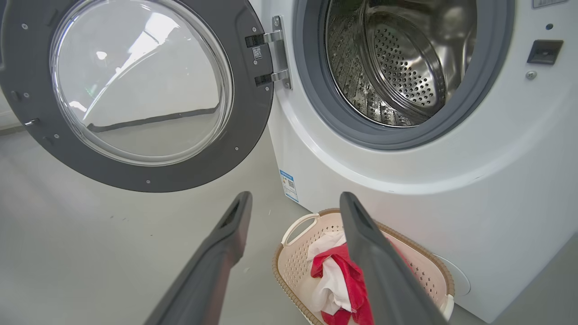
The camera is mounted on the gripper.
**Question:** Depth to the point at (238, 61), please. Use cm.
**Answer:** The point at (238, 61) sits about 44.0cm away.

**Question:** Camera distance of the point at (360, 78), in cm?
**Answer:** 69.5cm.

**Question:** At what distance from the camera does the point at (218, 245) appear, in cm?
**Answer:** I'd estimate 7.7cm.

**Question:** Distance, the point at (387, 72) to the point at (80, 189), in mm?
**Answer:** It's about 1540mm.

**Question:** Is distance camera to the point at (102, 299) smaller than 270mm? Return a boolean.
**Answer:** False

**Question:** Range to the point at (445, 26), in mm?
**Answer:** Roughly 536mm from the viewpoint.

